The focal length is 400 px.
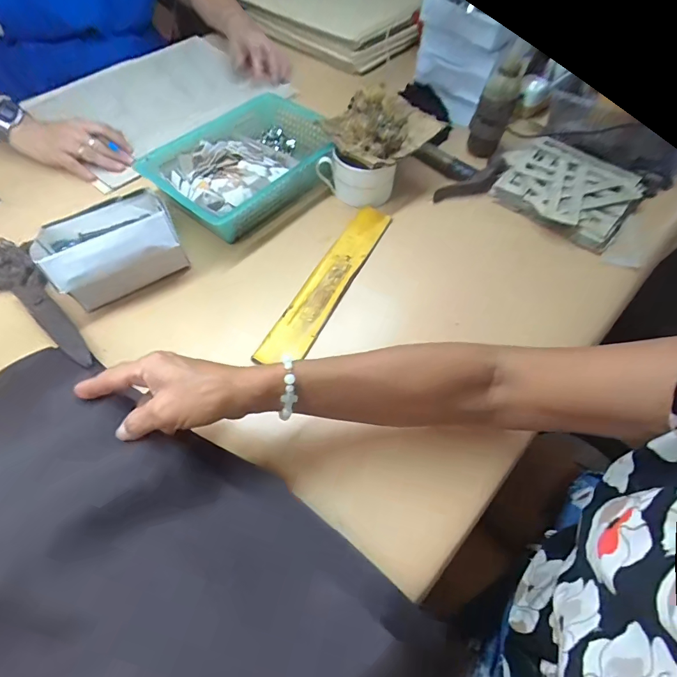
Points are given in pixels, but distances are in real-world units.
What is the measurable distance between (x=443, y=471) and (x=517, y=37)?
0.591 meters

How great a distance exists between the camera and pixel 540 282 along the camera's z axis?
614 millimetres

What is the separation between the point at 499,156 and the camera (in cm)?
58.7

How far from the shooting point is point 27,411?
0.319 m

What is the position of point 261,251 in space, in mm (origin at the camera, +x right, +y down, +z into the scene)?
(-102, -116, 531)

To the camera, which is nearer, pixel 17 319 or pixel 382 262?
pixel 17 319

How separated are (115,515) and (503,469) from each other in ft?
1.033

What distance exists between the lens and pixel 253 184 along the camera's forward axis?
1.629 ft

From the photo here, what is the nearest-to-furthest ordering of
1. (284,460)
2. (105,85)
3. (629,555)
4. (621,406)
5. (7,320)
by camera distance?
(629,555) < (621,406) < (284,460) < (7,320) < (105,85)

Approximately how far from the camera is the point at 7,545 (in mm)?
257

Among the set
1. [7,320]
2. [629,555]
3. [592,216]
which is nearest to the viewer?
[629,555]

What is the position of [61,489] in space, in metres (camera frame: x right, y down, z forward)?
(-0.196, 0.107, 0.284)

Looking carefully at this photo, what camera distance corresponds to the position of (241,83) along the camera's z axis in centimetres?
71.7

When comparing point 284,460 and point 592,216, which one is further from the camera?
point 592,216

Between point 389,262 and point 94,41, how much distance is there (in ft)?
2.135

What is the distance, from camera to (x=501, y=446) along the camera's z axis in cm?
36.6

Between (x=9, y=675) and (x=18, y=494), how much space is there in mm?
103

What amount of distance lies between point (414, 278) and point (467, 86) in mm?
313

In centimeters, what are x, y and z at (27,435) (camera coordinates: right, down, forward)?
(-23.7, 7.4, 30.5)

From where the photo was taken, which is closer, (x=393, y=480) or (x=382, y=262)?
(x=393, y=480)

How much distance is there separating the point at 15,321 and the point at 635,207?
78.9cm

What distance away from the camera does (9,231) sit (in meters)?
0.513

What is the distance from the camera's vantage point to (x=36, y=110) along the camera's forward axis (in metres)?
0.689
